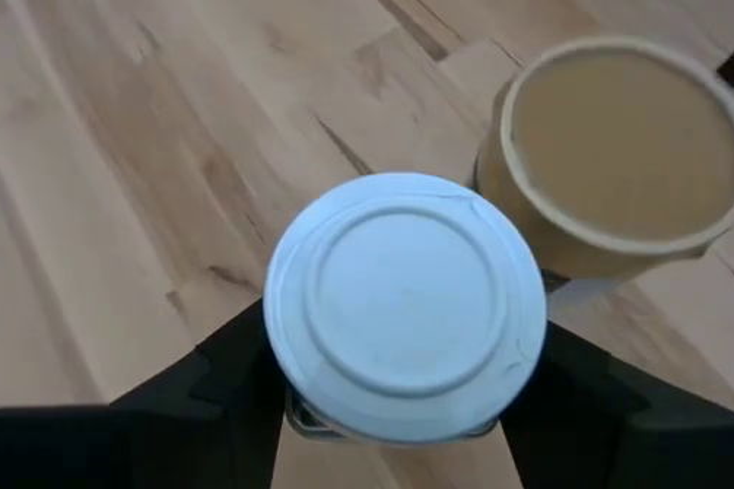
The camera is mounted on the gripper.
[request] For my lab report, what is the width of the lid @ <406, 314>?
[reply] Close to 45 mm.
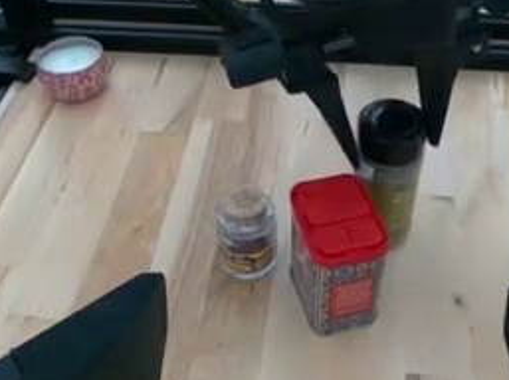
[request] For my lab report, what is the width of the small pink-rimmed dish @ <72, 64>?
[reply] Close to 60 mm.
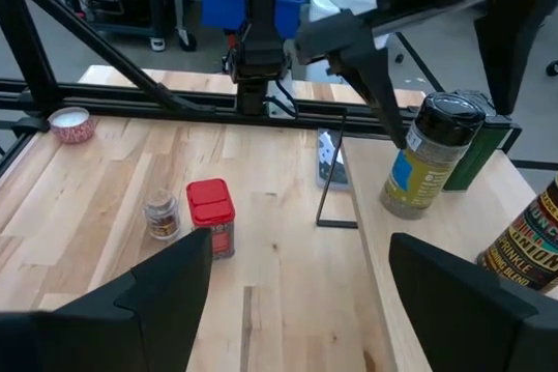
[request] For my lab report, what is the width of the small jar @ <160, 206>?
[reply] Close to 37 mm.
